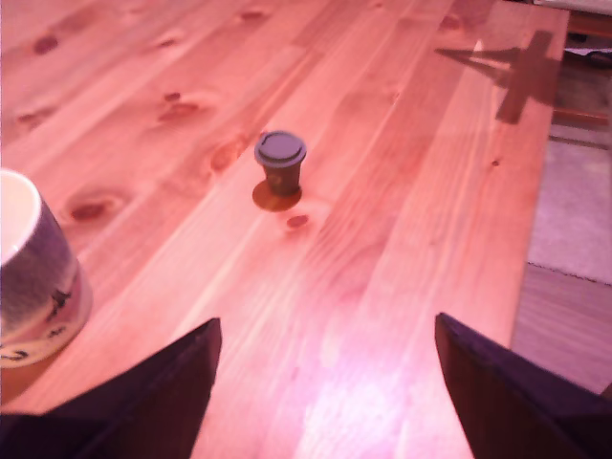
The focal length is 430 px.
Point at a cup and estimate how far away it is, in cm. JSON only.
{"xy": [279, 150], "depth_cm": 29.8}
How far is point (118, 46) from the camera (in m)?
0.47
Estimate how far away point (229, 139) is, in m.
0.37
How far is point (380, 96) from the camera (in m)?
0.41
